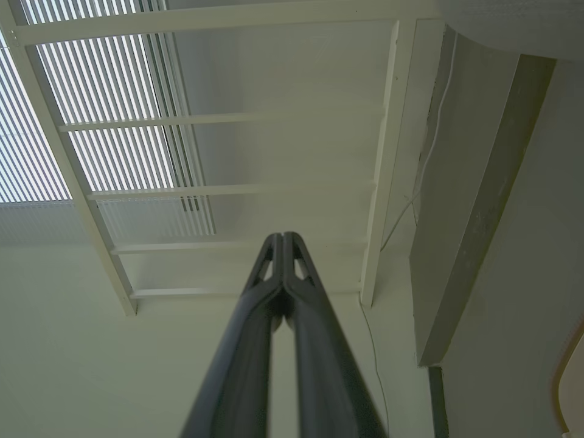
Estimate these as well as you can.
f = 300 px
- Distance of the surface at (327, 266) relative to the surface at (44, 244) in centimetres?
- 114.6 cm
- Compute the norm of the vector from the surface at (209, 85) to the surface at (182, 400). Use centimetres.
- 98.6 cm
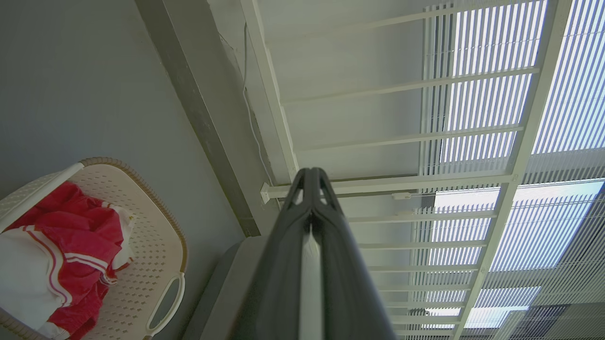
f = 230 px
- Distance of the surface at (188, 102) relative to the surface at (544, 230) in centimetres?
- 167.8 cm
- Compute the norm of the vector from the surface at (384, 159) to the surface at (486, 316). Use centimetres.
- 146.4 cm
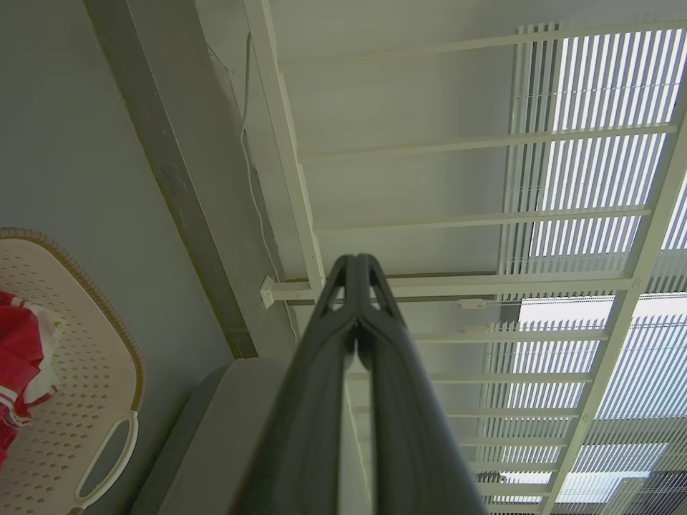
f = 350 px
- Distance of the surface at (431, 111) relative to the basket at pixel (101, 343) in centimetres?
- 81.3 cm
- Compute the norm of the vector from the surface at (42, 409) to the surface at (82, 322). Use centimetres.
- 13.8 cm
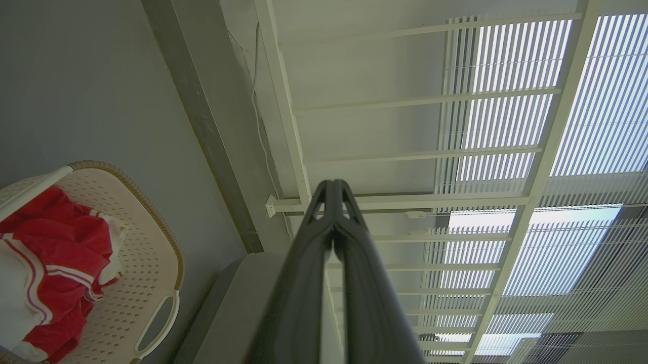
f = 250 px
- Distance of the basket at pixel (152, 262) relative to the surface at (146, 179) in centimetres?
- 19.3 cm
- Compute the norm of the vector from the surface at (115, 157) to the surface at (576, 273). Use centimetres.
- 192.0 cm
